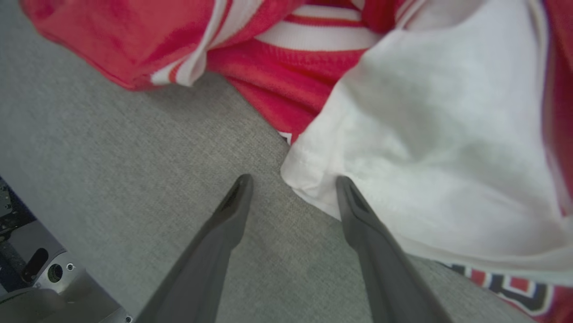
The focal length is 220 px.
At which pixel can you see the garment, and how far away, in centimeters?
[425, 135], 8.3 centimeters

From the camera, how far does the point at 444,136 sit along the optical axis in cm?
8.0

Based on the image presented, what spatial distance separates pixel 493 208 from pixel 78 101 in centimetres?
20.9

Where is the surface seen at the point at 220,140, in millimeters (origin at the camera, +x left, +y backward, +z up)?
(32, -108, 10)

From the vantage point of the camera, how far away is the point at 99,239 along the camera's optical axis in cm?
11.6

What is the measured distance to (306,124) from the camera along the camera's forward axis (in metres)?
0.098

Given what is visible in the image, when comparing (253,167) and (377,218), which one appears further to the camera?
(253,167)

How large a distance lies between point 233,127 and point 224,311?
92 mm

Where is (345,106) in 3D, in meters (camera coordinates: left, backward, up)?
(-0.025, -0.090, 0.022)

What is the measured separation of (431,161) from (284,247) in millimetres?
74

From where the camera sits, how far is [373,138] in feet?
0.297

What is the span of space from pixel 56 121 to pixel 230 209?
0.119 meters

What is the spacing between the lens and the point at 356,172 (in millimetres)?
96

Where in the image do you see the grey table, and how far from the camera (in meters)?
(112, 157), 0.113 meters

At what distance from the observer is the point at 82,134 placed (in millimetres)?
115

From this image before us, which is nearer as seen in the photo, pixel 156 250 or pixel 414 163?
pixel 414 163

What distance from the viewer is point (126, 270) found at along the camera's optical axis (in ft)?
0.378

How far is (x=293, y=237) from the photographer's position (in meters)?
0.105

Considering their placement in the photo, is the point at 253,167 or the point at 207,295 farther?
the point at 253,167
